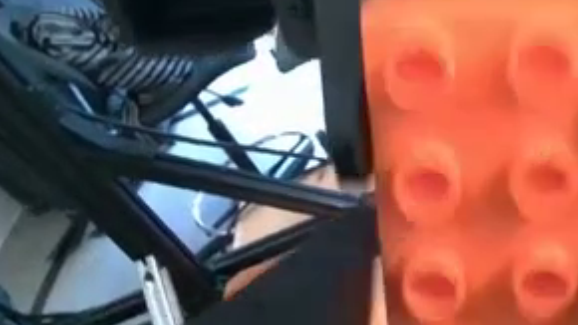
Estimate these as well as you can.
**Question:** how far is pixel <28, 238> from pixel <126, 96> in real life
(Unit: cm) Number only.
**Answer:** 164.1

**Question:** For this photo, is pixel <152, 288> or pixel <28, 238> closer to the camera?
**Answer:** pixel <152, 288>

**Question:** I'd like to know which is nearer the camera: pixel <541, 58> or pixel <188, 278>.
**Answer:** pixel <541, 58>

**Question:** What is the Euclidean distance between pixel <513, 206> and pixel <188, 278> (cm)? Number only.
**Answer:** 59.3

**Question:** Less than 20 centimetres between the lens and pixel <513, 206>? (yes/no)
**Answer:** yes

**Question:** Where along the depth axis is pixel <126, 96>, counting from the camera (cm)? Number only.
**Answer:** 180.9

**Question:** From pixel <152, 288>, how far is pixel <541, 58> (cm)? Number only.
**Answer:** 60.3

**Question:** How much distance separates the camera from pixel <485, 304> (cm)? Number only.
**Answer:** 9.9

